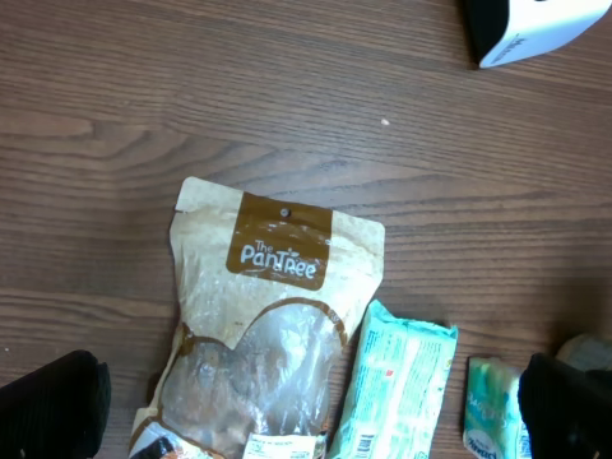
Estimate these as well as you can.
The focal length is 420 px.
If a cloth were dragged sideways across the view toward the left, which would be the final one it met, the PanTree snack pouch at x=281, y=260 or the teal packet at x=406, y=352? the PanTree snack pouch
Which direction should a lid resting on the teal packet at x=406, y=352 be shifted in the image to cover the PanTree snack pouch at x=281, y=260 instead, left or right? left
